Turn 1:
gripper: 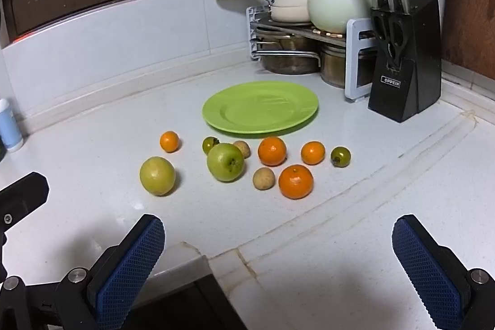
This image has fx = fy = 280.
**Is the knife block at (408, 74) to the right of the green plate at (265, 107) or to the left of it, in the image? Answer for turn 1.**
right

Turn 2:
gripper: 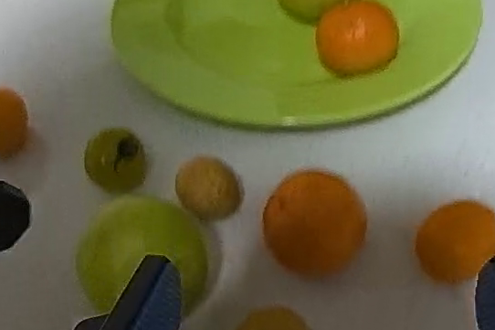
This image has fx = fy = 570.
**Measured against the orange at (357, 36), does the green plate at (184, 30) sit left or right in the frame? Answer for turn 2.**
left

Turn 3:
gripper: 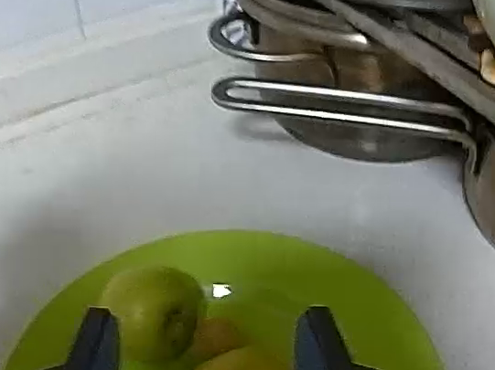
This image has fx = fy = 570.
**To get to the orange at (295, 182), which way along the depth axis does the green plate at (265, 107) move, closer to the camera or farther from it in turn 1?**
closer

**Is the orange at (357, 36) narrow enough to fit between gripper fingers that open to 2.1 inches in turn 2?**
yep

